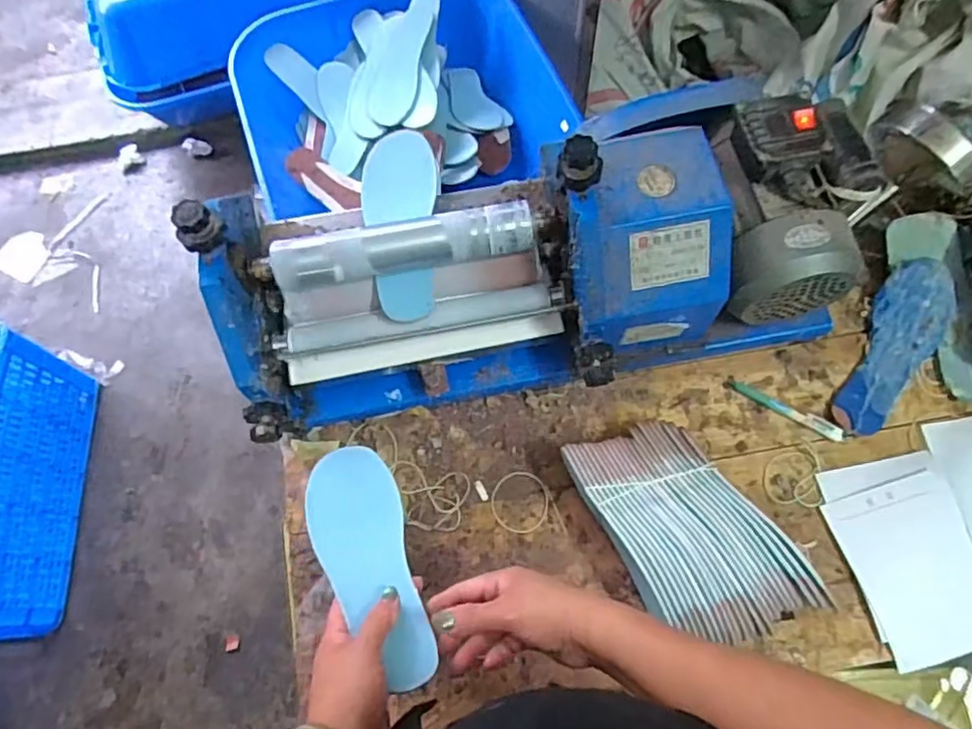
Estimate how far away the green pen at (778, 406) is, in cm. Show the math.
Opposite edges: (728, 380), (844, 438)
True size across the line of sight ≈ 15.3 cm
Size in the image = √((844 - 728)² + (438 - 380)²) = 130 px
Focal length ≈ 630 px
Distance from the camera = focal length × true size / size in the image = 630 × 15.3 / 130 = 74.1 cm
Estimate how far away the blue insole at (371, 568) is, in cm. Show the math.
Opposite edges: (338, 448), (398, 693)
True size across the line of sight ≈ 21.2 cm
Size in the image = √((398 - 338)² + (693 - 448)²) = 252 px
Distance from the camera = focal length × true size / size in the image = 630 × 21.2 / 252 = 53.0 cm
